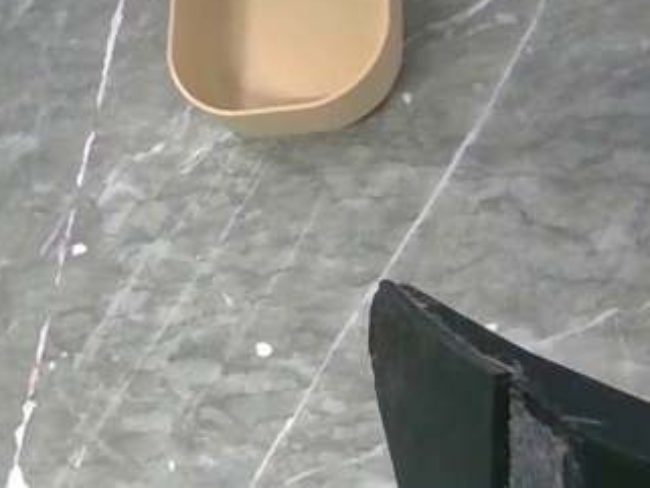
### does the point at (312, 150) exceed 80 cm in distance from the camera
No.

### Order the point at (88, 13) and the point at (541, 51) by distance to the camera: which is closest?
The point at (541, 51).

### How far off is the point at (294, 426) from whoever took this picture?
39.5 cm.

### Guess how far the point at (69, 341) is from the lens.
43.1 cm.

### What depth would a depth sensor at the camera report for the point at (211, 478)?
39.9 cm.

